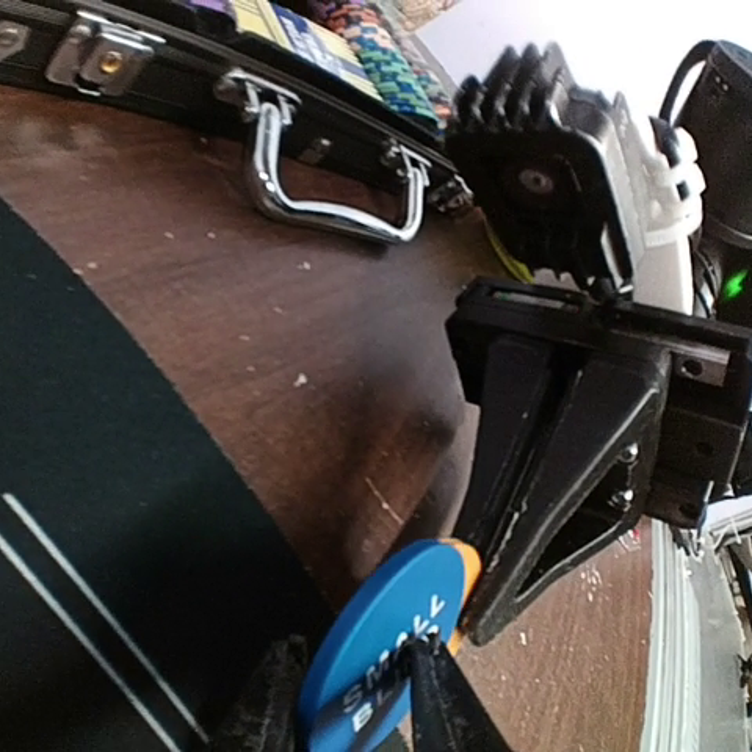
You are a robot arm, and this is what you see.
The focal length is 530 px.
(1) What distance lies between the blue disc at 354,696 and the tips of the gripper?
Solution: 1.5 centimetres.
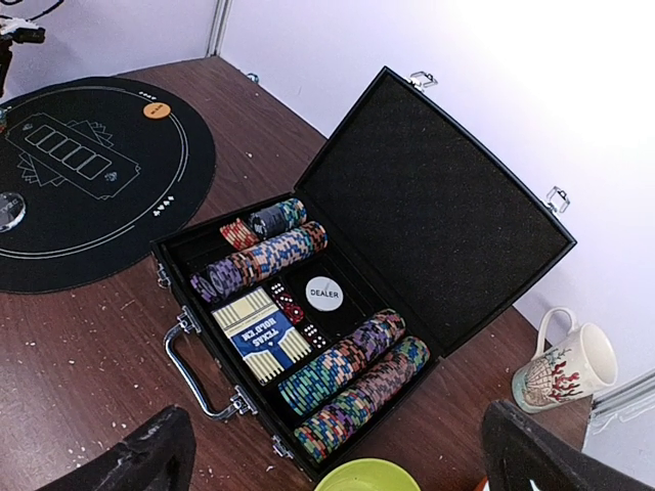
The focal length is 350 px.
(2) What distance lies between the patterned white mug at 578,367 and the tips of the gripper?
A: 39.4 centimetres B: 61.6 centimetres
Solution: A
